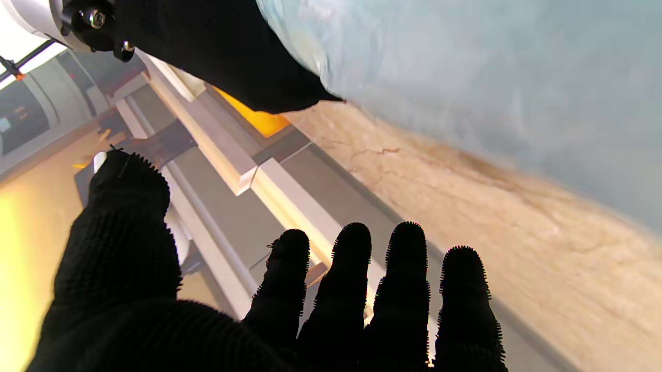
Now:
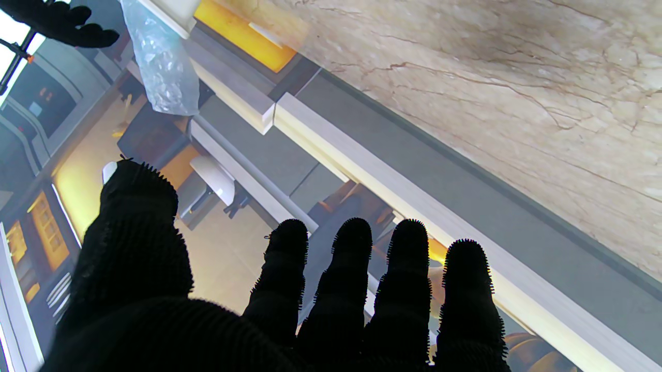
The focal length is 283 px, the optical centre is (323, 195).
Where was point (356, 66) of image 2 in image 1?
[347, 146]
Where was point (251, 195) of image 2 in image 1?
[205, 260]
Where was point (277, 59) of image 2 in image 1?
[270, 126]
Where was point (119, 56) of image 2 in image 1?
[113, 93]
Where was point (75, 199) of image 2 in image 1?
[0, 227]
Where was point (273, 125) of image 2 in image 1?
[250, 187]
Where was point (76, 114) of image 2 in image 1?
[45, 138]
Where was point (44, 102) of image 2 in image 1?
[16, 120]
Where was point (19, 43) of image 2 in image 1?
[16, 61]
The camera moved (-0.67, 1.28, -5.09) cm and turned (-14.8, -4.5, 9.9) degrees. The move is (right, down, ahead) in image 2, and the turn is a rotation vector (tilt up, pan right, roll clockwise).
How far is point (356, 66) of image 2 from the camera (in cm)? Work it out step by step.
Same point in image 1: (347, 146)
Lens distortion: small
Without the rotation = (347, 146) rotated by (14.8, 4.5, -9.9) degrees = (356, 59)
Parallax in y = 59 − 66 = -7 px, too small to triangulate
Depth ≈ 44.0 cm
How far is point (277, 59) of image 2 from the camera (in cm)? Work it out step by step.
Same point in image 1: (270, 126)
Lens distortion: small
Without the rotation = (270, 126) rotated by (14.8, 4.5, -9.9) degrees = (270, 53)
Parallax in x = 270 − 277 = -7 px, too small to triangulate
Depth ≈ 61.2 cm
